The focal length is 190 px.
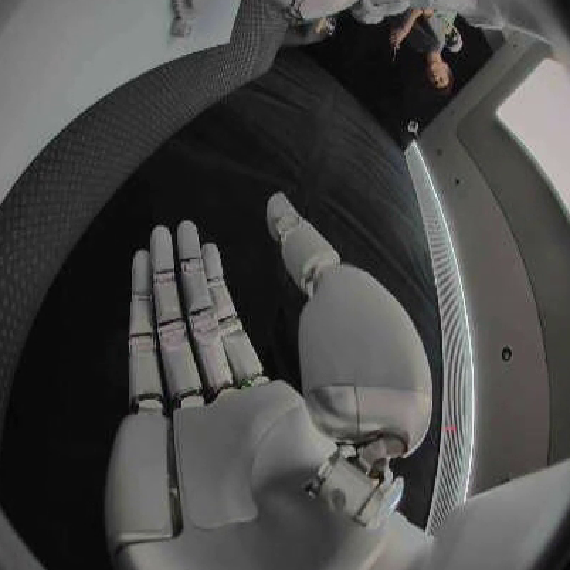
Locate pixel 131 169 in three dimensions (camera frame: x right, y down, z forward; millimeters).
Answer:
(-215, -129, 190)

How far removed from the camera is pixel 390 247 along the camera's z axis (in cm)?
114.5

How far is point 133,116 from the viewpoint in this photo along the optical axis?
0.474 feet

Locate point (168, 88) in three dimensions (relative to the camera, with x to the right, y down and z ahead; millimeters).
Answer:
(-157, -216, 171)

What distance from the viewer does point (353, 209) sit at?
1.02 meters

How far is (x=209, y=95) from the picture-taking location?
28.5cm

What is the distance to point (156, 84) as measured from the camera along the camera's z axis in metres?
0.15

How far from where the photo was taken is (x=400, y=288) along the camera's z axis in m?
1.09

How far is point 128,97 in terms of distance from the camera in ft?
0.39

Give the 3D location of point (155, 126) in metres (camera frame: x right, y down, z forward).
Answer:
(-0.185, -0.182, 0.194)

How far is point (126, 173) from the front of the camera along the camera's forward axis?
7.31 inches

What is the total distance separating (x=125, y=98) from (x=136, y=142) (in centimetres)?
6.4

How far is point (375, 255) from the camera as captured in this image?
101.0 centimetres
